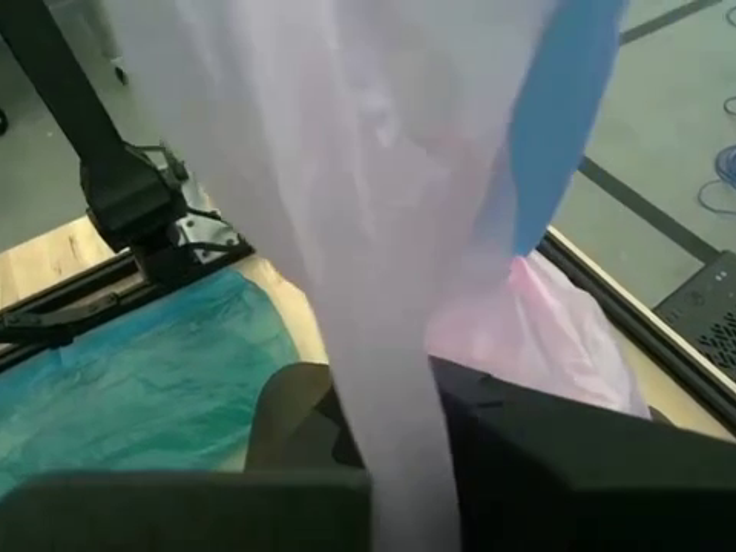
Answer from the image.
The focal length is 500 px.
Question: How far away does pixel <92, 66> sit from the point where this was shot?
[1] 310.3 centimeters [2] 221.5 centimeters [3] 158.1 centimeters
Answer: [2]

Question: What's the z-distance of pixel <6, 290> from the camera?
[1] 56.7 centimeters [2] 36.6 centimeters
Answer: [1]

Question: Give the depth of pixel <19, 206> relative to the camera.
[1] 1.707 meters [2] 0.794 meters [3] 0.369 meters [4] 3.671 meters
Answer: [1]

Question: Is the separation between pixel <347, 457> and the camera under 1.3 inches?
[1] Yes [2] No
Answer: [2]

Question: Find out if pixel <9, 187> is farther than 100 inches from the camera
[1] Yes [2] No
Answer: [2]

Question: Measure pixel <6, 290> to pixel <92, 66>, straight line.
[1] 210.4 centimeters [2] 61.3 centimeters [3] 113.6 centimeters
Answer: [1]

